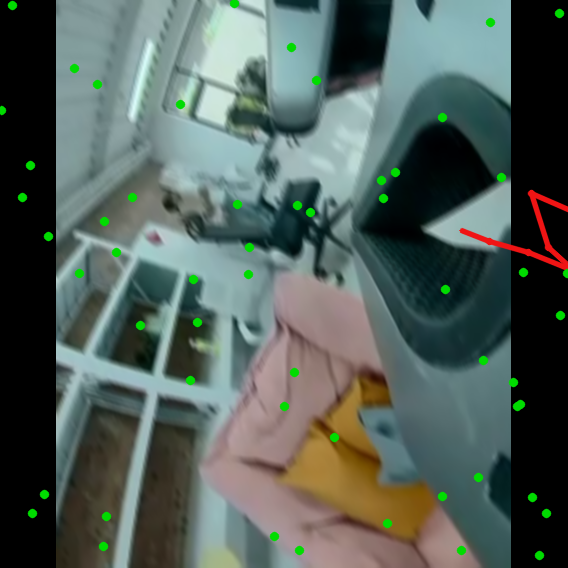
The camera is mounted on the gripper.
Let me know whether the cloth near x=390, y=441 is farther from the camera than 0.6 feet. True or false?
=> True.
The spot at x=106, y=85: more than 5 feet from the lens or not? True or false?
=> True.
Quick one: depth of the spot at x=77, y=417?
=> About 4.1 feet.
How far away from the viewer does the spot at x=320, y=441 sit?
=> About 1.8 feet.
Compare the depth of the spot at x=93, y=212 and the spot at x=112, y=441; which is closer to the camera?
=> The spot at x=112, y=441.
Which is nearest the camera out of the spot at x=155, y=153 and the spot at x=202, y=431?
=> The spot at x=202, y=431.
